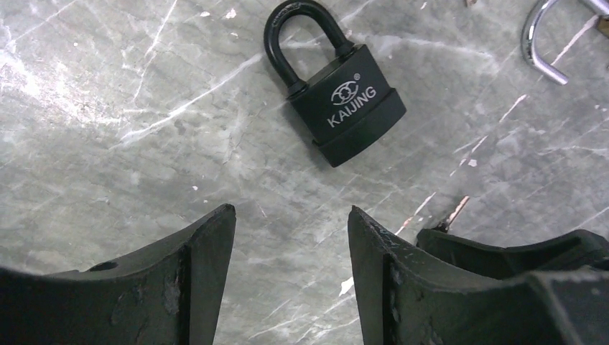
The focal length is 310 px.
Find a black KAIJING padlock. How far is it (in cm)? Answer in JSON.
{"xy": [347, 104], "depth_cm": 17.1}
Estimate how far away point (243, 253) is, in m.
0.221
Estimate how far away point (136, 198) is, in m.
0.187
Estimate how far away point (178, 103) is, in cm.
17.3
